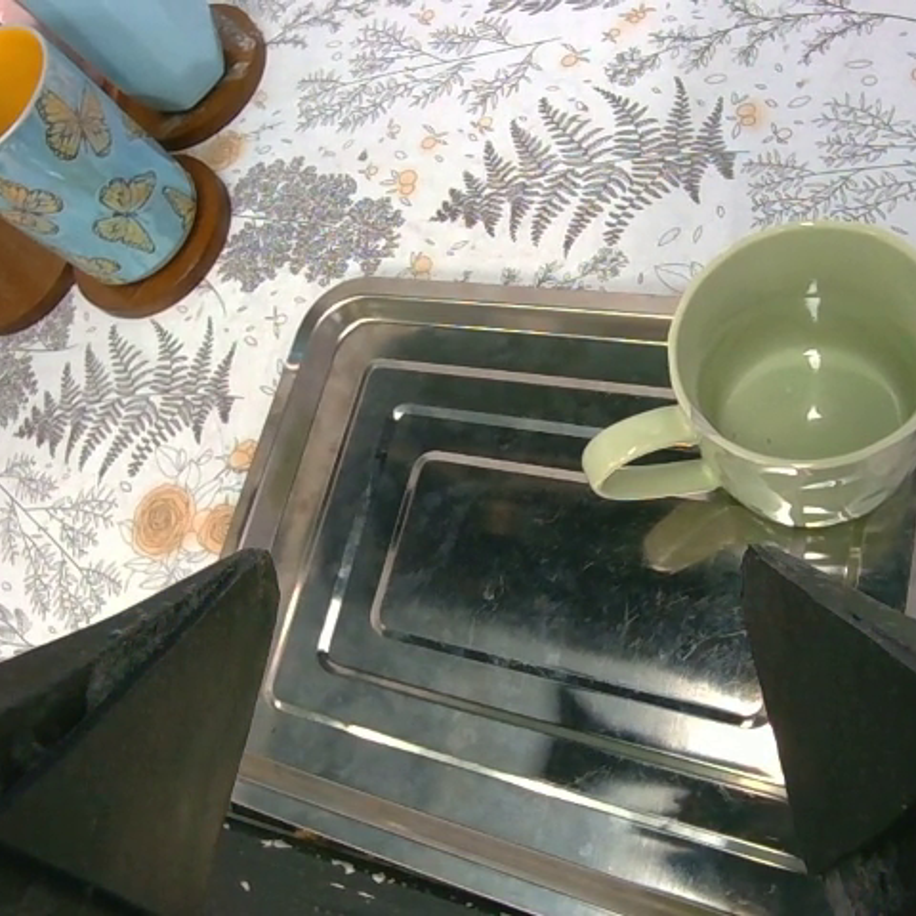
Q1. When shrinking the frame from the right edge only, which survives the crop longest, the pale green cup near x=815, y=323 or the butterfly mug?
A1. the butterfly mug

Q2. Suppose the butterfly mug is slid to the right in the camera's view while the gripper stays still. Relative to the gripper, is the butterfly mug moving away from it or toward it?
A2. toward it

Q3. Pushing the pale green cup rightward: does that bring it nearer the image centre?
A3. no

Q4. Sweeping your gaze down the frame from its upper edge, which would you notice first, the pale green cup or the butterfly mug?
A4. the butterfly mug

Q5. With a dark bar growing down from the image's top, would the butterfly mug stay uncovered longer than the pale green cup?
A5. no

